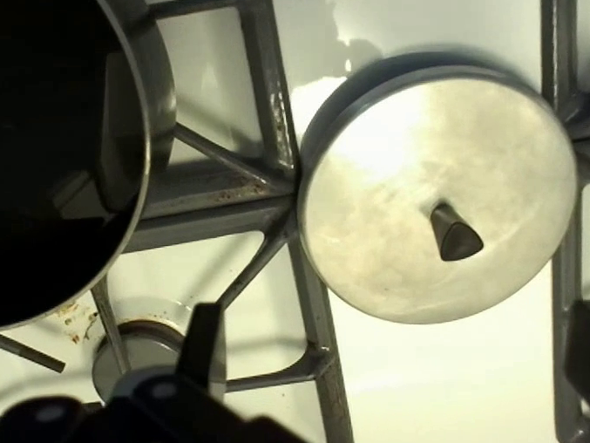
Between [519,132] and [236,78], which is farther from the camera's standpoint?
[236,78]

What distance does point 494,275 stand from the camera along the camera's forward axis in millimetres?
375

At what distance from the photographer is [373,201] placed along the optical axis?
0.344m

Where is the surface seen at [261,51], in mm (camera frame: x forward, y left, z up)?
(347, 18, 91)

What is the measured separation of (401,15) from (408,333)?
0.647ft

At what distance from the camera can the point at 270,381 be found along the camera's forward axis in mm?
397

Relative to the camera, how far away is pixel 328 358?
0.415 m

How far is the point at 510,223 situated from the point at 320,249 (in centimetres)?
10.6

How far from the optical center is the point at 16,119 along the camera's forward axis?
342 mm

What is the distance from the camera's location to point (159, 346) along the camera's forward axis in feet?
1.348

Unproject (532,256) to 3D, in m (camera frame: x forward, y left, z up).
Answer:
(0.372, -0.137, -0.021)

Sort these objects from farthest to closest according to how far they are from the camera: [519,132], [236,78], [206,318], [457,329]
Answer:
1. [457,329]
2. [236,78]
3. [519,132]
4. [206,318]

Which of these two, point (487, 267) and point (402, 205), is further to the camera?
point (487, 267)

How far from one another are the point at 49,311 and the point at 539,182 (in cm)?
25.7

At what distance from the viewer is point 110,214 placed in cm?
34.3

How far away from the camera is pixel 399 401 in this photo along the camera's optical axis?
43.7 centimetres

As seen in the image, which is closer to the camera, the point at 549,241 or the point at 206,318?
the point at 206,318

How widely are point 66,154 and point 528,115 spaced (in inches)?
9.67

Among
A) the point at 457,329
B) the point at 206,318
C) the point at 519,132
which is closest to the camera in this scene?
the point at 206,318

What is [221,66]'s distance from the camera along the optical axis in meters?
0.362

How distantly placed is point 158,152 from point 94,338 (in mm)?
207

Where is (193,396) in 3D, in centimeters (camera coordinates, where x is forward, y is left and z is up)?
(11.2, 1.8, -3.1)

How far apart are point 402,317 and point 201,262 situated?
133 millimetres
